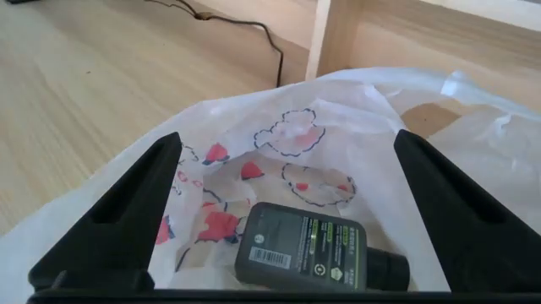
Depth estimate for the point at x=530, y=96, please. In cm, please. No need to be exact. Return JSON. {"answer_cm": 32}
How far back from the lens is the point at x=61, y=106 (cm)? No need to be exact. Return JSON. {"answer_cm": 39}
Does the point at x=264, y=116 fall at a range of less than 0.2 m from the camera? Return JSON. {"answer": false}
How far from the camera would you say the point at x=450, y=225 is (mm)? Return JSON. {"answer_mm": 83}
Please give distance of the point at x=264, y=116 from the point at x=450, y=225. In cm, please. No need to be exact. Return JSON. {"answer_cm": 22}
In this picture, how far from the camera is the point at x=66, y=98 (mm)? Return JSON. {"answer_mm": 401}
